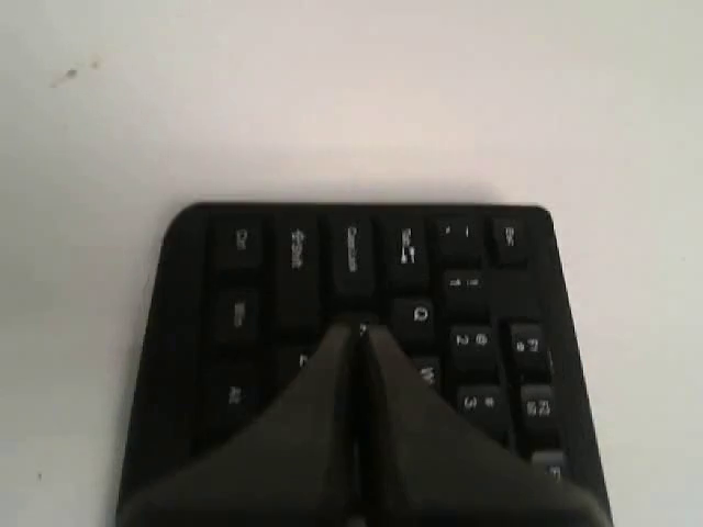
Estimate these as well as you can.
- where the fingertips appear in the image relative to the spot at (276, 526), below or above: above
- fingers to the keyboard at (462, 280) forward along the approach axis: 65 mm
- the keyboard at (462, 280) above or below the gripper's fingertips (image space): above
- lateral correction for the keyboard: right
